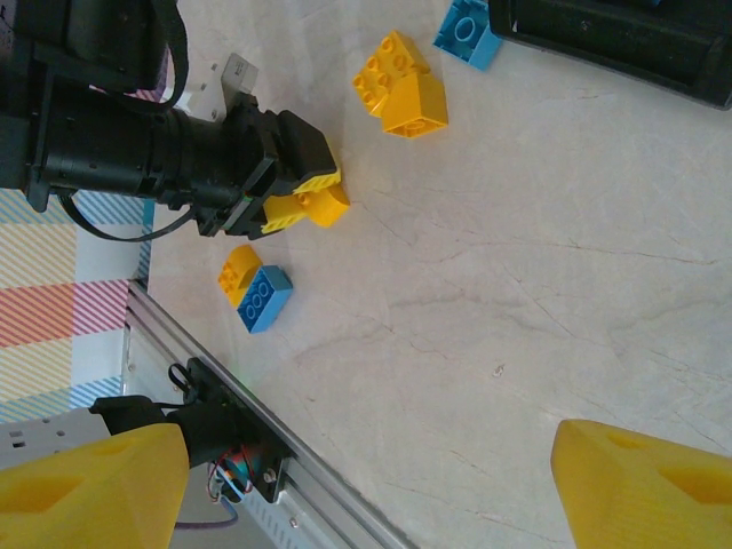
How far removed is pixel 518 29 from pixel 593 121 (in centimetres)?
6.3

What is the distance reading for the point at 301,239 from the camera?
16.07 inches

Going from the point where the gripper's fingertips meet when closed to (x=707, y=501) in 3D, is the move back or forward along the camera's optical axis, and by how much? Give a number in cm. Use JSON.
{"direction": "back", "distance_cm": 2.6}

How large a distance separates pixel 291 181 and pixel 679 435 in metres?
0.26

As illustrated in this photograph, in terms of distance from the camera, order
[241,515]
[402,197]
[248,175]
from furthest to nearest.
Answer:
[241,515], [402,197], [248,175]

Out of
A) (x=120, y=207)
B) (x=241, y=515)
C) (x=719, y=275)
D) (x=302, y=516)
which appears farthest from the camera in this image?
(x=120, y=207)

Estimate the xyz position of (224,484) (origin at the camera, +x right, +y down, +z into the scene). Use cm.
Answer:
(-15.3, 23.4, 50.2)

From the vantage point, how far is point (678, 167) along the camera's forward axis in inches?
8.46

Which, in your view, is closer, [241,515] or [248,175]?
[248,175]

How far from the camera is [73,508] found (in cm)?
6.0

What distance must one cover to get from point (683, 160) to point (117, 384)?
31.79 inches

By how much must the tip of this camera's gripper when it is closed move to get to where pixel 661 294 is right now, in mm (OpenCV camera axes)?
(150, -26, 131)

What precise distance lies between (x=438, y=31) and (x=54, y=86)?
0.749 feet

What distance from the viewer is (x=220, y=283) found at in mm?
466

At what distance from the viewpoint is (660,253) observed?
22.3 centimetres

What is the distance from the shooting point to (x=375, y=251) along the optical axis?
0.35 metres

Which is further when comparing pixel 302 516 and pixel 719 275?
pixel 302 516

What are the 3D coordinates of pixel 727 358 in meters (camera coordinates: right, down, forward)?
(0.172, 0.038, 0.208)

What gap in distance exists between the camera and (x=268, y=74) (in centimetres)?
42.3

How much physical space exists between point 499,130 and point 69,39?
0.23 m

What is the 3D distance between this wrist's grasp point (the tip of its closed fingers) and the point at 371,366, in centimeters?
27.2

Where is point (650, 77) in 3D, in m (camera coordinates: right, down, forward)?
(0.126, -0.086, 0.193)

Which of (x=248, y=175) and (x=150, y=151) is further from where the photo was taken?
(x=248, y=175)

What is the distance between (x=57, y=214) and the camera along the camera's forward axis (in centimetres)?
58.8

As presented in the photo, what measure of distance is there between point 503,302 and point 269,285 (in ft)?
0.72

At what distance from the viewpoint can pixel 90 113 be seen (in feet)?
0.76

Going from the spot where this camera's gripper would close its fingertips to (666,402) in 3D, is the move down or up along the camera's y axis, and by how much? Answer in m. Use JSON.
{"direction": "down", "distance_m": 0.029}
